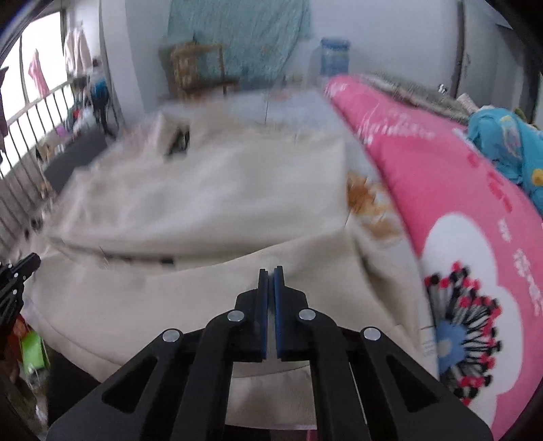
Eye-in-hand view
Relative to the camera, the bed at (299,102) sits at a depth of 0.48 meters.
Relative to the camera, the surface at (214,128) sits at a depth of 0.32 meters.
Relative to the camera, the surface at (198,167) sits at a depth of 0.25 meters.
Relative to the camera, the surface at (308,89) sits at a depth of 0.58 meters.
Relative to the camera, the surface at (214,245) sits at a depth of 0.17 meters.
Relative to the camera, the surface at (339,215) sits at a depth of 0.18 meters.
